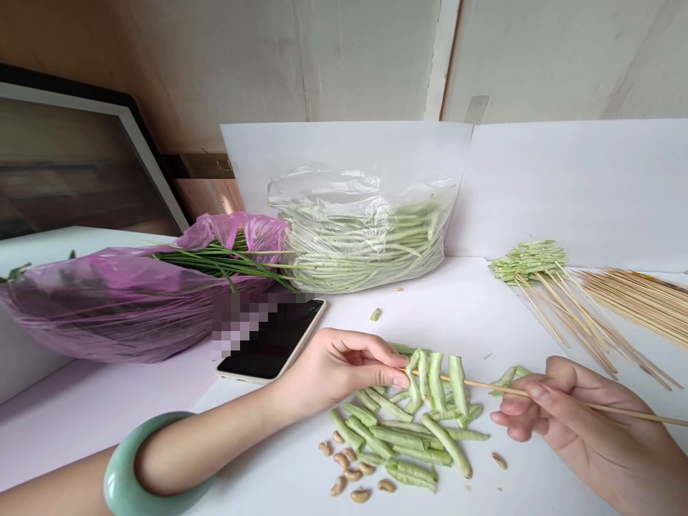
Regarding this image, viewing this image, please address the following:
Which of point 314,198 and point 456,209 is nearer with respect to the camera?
point 314,198

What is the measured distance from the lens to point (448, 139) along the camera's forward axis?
1.314ft

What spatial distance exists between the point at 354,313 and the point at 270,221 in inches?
9.15

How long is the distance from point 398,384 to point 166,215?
722 mm

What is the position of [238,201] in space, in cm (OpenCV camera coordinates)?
(-27.5, -19.8, 60.6)

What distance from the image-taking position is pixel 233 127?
0.473m

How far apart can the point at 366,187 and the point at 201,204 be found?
1.732 feet

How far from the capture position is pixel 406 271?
1.271 feet

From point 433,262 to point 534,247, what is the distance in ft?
0.570

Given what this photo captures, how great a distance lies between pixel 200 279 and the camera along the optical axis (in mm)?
249

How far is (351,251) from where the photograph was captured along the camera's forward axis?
0.356 m

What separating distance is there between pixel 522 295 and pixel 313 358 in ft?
1.285

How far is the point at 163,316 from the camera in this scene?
25.2 cm

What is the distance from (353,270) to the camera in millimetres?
364

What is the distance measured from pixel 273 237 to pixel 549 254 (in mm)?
461

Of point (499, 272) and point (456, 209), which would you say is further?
point (456, 209)

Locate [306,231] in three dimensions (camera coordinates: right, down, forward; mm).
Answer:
(-60, -58, 367)

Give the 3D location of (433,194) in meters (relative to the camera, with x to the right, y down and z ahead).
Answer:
(0.149, -0.142, 0.358)

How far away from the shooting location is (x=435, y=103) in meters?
0.379

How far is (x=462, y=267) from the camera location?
1.607 feet
